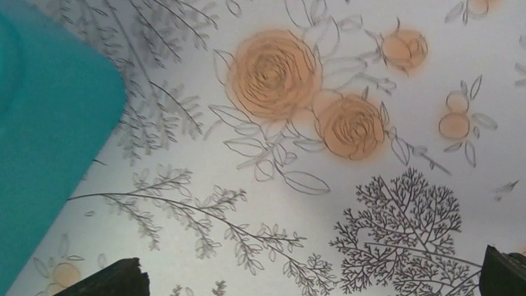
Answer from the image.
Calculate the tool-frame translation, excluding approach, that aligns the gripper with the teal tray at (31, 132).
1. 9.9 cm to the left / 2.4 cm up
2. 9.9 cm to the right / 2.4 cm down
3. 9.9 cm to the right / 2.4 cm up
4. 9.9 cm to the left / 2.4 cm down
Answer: 1
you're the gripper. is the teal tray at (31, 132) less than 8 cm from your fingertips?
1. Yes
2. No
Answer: 2
